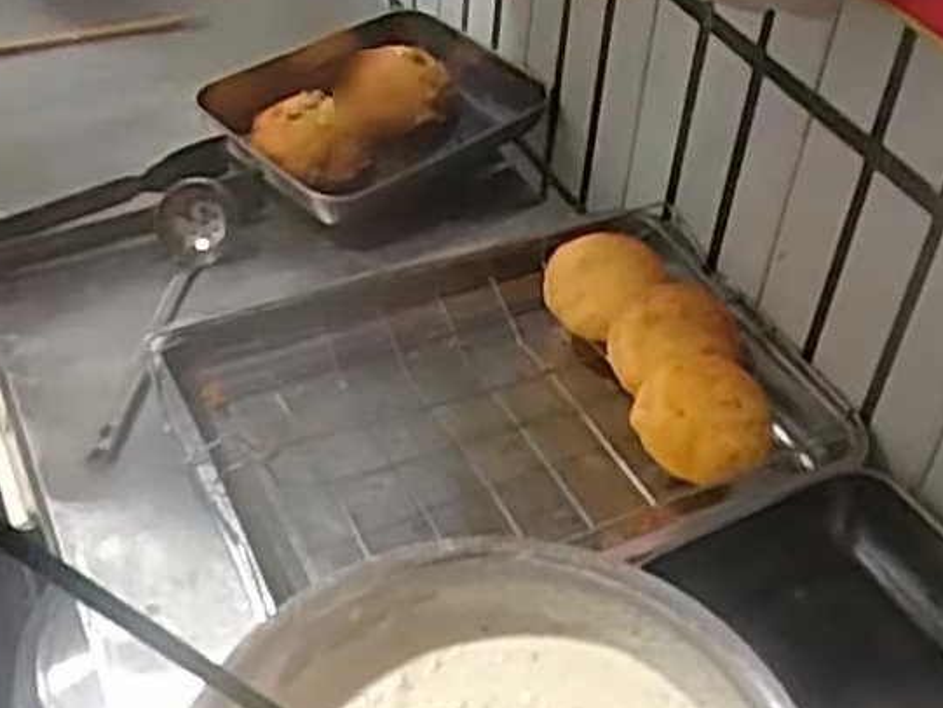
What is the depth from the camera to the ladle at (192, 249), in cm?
84.6
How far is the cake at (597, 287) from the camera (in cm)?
86.0
